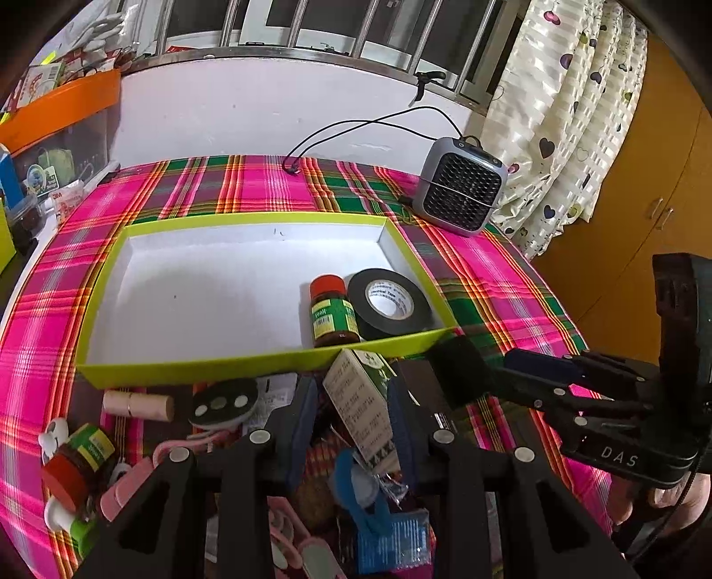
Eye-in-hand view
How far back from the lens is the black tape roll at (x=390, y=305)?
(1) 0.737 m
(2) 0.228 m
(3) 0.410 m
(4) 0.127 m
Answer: (2) 0.228 m
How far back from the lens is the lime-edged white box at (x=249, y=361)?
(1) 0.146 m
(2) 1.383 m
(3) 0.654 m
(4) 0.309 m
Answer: (1) 0.146 m
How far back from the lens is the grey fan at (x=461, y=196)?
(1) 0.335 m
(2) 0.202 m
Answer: (1) 0.335 m
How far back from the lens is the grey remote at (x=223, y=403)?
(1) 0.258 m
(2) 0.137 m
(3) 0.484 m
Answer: (2) 0.137 m
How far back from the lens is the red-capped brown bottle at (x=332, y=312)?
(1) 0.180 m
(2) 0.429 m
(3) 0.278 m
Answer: (1) 0.180 m
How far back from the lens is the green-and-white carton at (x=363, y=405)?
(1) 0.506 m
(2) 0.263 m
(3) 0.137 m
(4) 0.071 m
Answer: (3) 0.137 m
